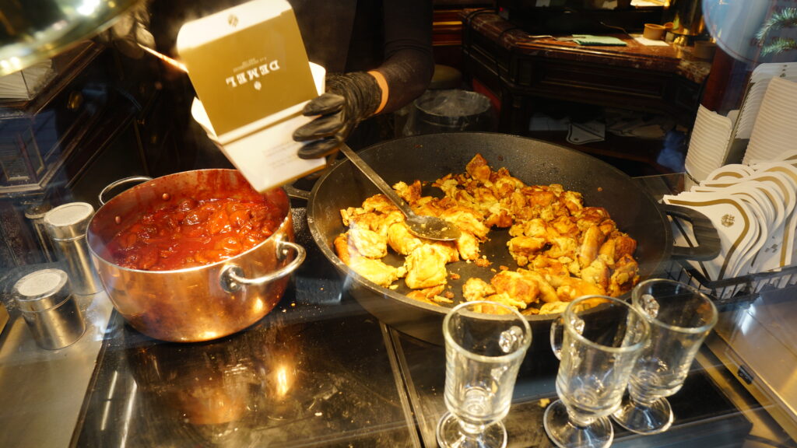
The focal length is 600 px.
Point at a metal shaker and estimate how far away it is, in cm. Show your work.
Pixel: (73, 245)
Edges: (63, 204), (87, 293)
Size in pixels = sqrt((87 - 63)^2 + (293 - 204)^2) = 92 px
Actual size: about 11.6 cm
Depth = focal length * actual size / size in pixels = 600 * 11.6 / 92 = 75.7 cm
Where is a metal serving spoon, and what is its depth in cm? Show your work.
Pixel: (412, 219)
Edges: (340, 149), (451, 240)
Size in pixels = sqrt((451 - 340)^2 + (240 - 149)^2) = 144 px
Actual size: about 21.2 cm
Depth = focal length * actual size / size in pixels = 600 * 21.2 / 144 = 88.3 cm
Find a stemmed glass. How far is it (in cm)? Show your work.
Pixel: (665, 351)
Edges: (640, 432), (684, 284)
Size in pixels = sqrt((684 - 640)^2 + (432 - 284)^2) = 154 px
Actual size: about 15.4 cm
Depth = focal length * actual size / size in pixels = 600 * 15.4 / 154 = 60.0 cm
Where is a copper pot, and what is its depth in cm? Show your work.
Pixel: (194, 286)
Edges: (89, 243), (286, 283)
Size in pixels = sqrt((286 - 89)^2 + (283 - 243)^2) = 201 px
Actual size: about 22.3 cm
Depth = focal length * actual size / size in pixels = 600 * 22.3 / 201 = 66.6 cm
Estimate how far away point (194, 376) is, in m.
0.678
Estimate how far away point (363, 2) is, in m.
1.075
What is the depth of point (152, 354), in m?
0.703
